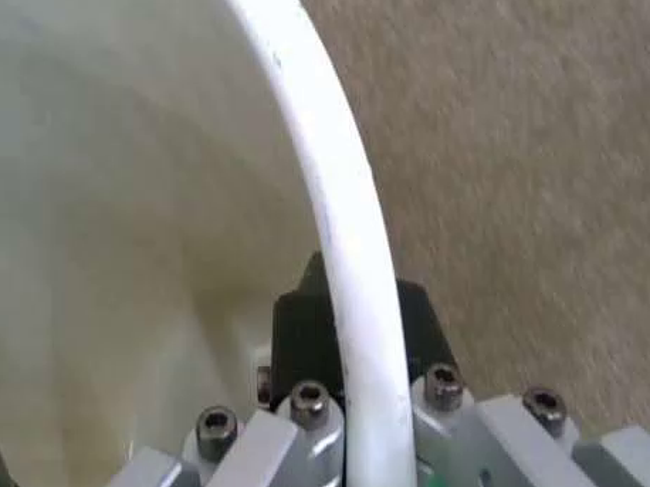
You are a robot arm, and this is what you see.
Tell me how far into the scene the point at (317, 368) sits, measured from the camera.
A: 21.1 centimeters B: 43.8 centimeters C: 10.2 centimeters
C
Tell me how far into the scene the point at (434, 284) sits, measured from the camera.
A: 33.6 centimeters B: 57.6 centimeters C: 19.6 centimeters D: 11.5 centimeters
A
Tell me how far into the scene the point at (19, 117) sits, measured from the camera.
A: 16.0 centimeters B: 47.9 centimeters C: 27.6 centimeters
A
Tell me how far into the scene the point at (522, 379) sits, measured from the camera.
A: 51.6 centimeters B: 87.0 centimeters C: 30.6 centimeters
C
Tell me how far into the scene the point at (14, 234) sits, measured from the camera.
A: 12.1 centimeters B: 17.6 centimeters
B
